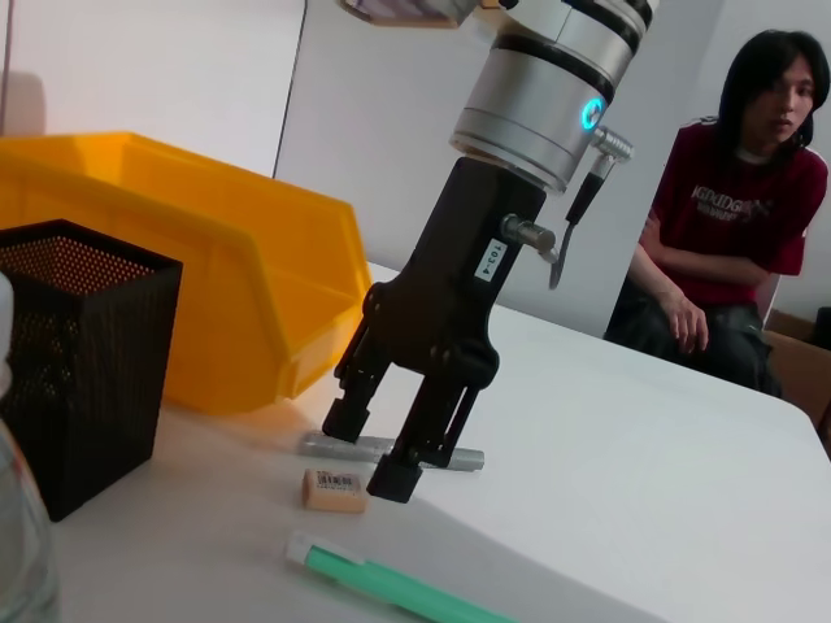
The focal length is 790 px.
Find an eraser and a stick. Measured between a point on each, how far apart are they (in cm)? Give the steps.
Eraser: at (335, 488), depth: about 41.1 cm
Stick: at (390, 587), depth: about 35.1 cm
Gap in the image plane: about 4.2 cm
Depth gap = 41.1 - 35.1 = 6.0 cm
Total distance = sqrt(gap in the image plane^2 + depth gap^2) = sqrt(4.2^2 + 6.0^2) = 7.3 cm
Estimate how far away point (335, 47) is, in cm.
85.3
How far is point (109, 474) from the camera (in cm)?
38.3
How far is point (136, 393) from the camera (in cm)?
38.1
